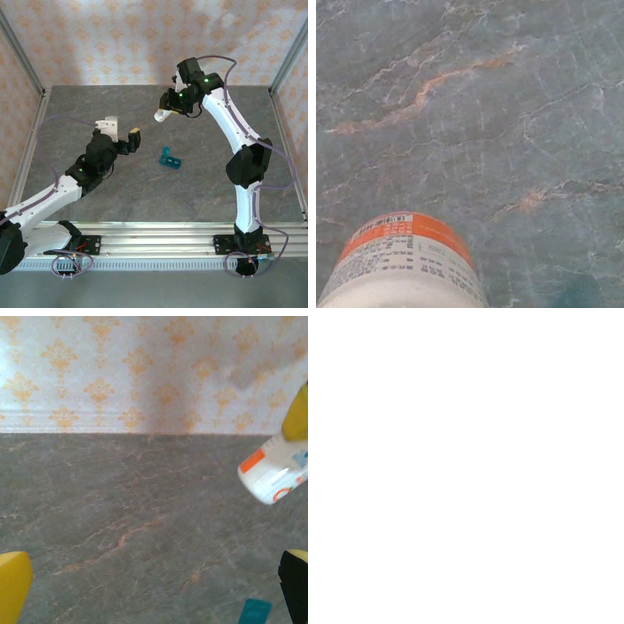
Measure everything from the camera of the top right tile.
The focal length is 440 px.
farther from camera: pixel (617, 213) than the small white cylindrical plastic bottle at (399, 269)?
Yes.
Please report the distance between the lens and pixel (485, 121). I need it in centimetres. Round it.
32 centimetres.
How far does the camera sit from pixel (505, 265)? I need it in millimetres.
313 millimetres.
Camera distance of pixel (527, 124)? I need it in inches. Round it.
12 inches.
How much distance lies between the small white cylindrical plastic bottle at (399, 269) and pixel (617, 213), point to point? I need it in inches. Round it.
9 inches.
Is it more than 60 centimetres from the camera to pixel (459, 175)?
No.
